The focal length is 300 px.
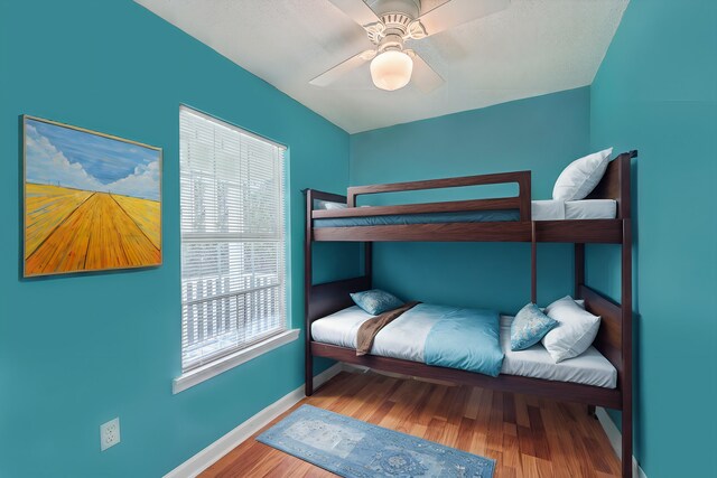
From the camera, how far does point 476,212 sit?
2023 millimetres

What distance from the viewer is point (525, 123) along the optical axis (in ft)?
9.04

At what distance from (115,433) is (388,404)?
71.3 inches

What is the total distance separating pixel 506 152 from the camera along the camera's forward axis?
2.84 meters

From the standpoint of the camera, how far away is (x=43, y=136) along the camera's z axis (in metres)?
1.21

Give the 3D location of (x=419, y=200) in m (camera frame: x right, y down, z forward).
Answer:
(0.65, -0.41, 3.18)

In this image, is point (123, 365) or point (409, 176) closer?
point (123, 365)

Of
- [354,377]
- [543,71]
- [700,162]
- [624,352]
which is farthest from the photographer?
[354,377]

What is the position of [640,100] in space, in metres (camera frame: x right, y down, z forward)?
(1.48, -0.73, 1.56)

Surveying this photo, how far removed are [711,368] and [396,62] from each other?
5.57 ft

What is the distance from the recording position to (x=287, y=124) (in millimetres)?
2541

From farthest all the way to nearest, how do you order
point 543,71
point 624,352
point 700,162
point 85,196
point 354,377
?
point 354,377 > point 543,71 > point 624,352 > point 85,196 > point 700,162

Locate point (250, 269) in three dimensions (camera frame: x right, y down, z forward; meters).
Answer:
(-0.82, 0.23, 2.25)

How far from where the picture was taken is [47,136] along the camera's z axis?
122 cm

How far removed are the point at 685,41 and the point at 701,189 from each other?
1.96ft

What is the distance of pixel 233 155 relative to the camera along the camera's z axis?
2111 mm

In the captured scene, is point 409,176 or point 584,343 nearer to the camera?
point 584,343

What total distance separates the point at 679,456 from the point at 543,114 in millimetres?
2522

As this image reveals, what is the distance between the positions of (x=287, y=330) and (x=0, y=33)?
87.9 inches

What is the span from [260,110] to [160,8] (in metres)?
0.80

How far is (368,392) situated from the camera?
269 centimetres

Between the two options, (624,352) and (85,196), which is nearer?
(85,196)

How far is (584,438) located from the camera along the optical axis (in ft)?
6.62
